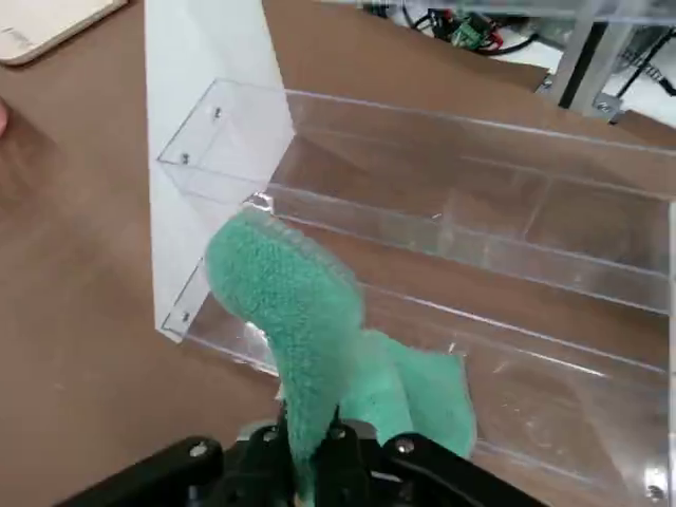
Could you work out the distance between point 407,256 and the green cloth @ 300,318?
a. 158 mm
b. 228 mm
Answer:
b
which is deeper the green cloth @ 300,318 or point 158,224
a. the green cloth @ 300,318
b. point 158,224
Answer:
b
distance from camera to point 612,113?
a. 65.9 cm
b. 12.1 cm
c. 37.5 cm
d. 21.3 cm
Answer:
c
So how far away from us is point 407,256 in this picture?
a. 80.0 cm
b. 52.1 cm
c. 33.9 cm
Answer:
c
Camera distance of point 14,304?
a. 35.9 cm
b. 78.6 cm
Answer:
a
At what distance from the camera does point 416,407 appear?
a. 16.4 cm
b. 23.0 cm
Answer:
a
